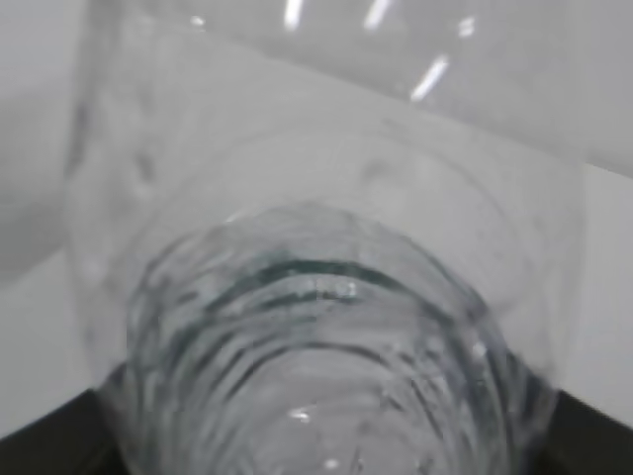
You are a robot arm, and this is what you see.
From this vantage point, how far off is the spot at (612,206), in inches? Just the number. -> 14.2
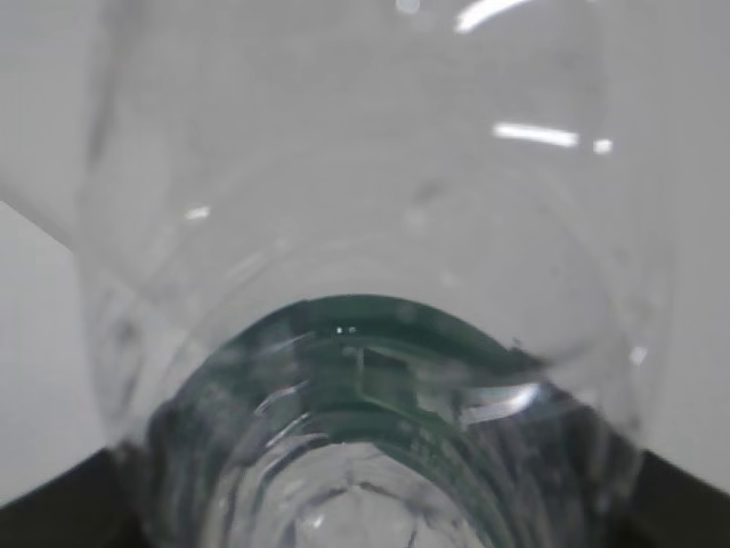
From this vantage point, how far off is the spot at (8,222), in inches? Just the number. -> 17.9
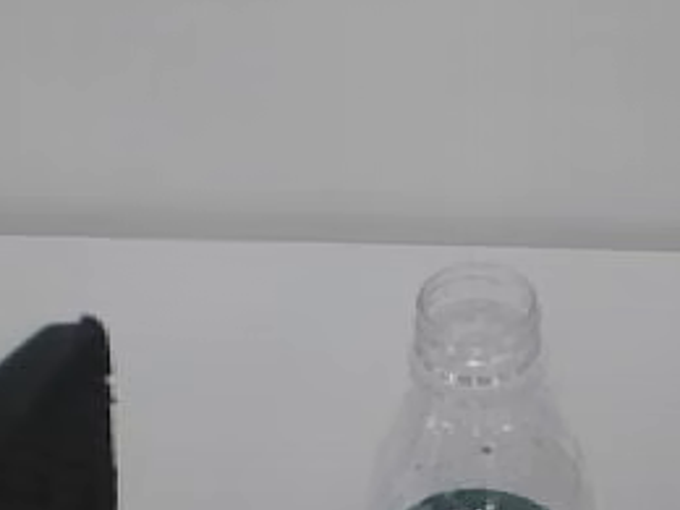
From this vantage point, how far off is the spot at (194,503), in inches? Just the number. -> 19.0
